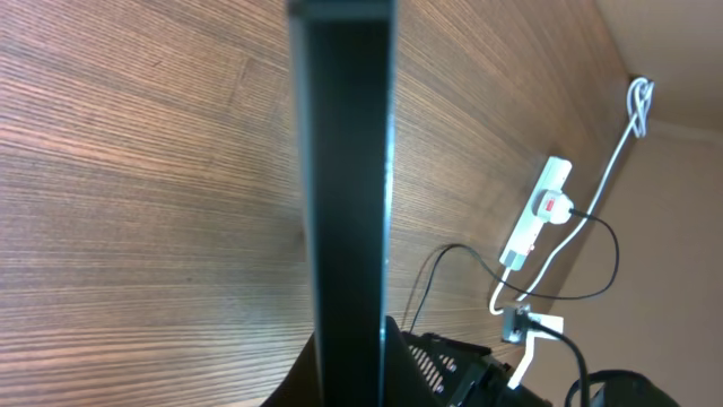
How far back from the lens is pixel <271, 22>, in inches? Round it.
10 inches
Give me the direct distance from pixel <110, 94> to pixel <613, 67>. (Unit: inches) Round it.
30 inches
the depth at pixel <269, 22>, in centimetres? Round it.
26 centimetres
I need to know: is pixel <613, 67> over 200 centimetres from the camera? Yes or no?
no
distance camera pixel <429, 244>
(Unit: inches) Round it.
19 inches
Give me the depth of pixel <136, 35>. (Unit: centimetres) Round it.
22 centimetres
